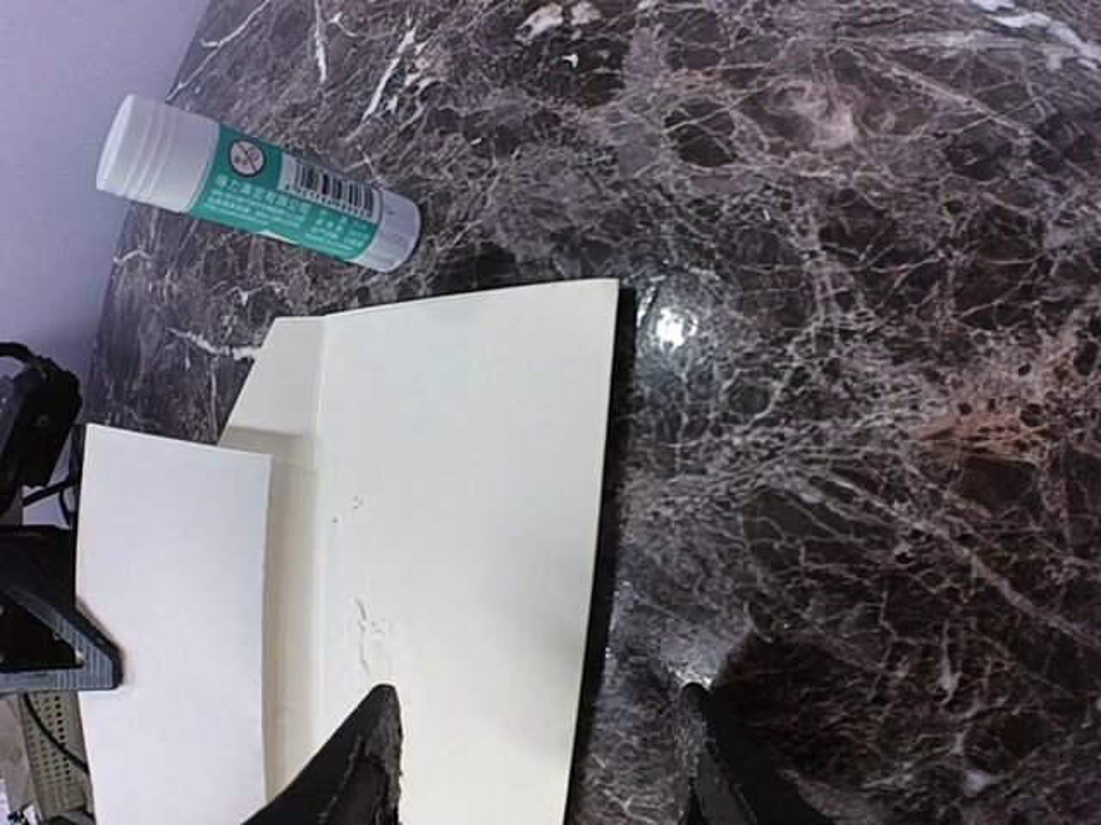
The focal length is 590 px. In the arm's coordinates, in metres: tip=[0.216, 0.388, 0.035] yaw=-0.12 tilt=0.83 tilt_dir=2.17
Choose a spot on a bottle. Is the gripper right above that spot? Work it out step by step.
Bottle: pixel (169, 158)
Going straight down, the gripper lands at: (608, 677)
Gap right in the image: about -0.059 m
Gap up in the image: about 0.108 m
Image right, in the arm's axes = (cos(yaw), sin(yaw)) = (cos(-0.12), sin(-0.12)) = (0.993, -0.120)
Image up, in the arm's axes = (-sin(yaw), cos(yaw)) = (0.120, 0.993)
Move = gap right * image right + gap up * image up = -0.059 * (0.993, -0.120) + 0.108 * (0.120, 0.993) = (-0.046, 0.114) m
Target = tip + move = (0.216, 0.388) + (-0.046, 0.114) = (0.170, 0.502) m
Distance to move = sqrt((-0.046)^2 + 0.114^2) = 0.123 m
Lined up (within 0.02 m)? 0.123 >= 0.02, so no
